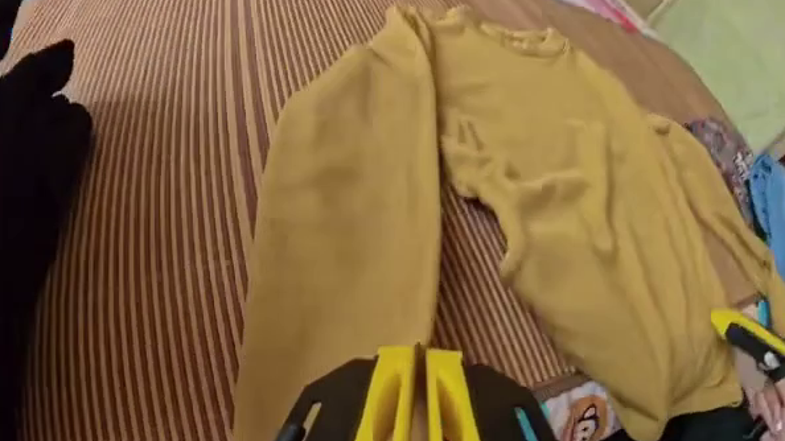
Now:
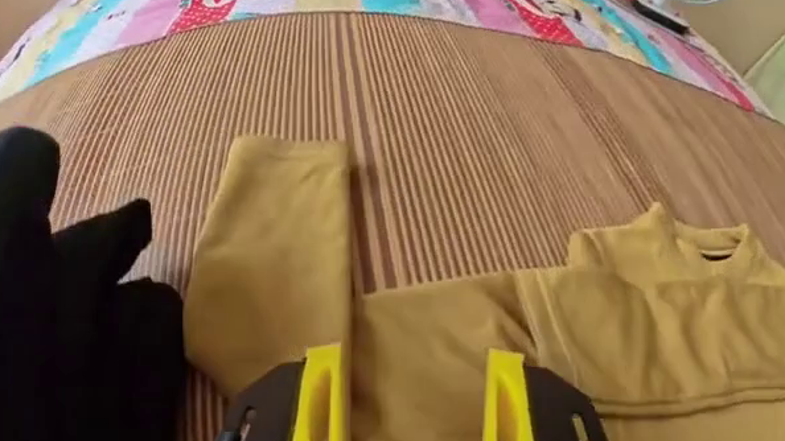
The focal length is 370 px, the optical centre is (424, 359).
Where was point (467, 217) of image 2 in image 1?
[313, 56]
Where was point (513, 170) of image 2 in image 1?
[361, 32]
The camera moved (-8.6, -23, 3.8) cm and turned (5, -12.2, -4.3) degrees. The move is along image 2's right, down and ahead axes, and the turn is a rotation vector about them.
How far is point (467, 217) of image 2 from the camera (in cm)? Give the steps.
In image 1: (313, 56)
Lens distortion: too large to triangulate
Estimated depth ≈ 43.8 cm
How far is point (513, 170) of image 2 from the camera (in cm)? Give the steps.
In image 1: (361, 32)
Lens distortion: too large to triangulate
Estimated depth ≈ 48.3 cm
